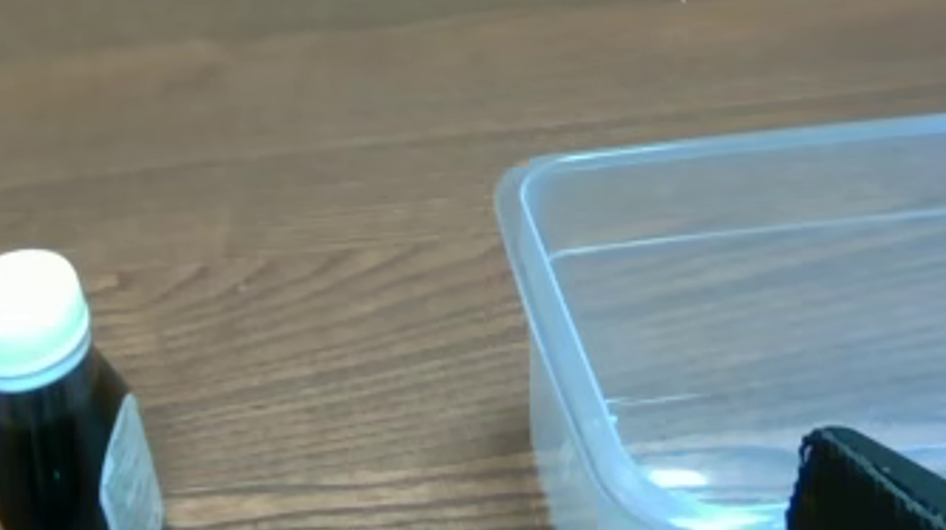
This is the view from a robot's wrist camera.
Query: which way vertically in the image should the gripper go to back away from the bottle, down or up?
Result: up
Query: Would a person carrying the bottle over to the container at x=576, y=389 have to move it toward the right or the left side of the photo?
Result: right
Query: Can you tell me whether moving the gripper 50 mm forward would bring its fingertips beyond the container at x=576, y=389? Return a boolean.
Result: false
